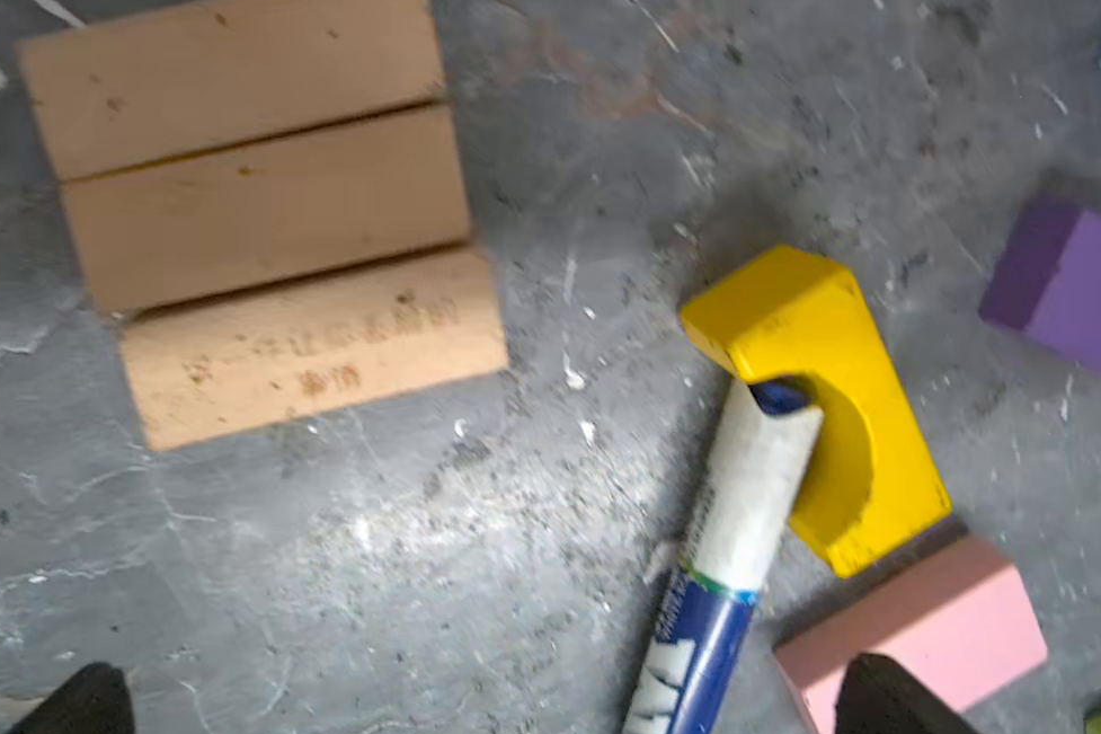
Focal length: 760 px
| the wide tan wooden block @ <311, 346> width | 2.6 centimetres |
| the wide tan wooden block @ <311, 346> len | 7.4 centimetres |
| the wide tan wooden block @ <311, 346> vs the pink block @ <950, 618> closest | the wide tan wooden block |
